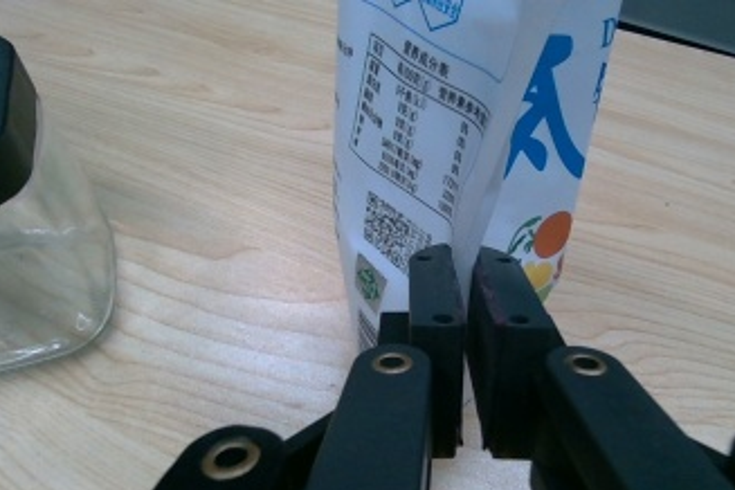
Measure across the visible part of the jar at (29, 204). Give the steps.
Physical size ≈ 9.3 cm
Endpoints: (29, 79), (29, 363)
Size in pixels = 363 - 79 = 284 px
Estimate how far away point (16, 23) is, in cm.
31.8
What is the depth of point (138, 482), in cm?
14.5
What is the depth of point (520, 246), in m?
0.123
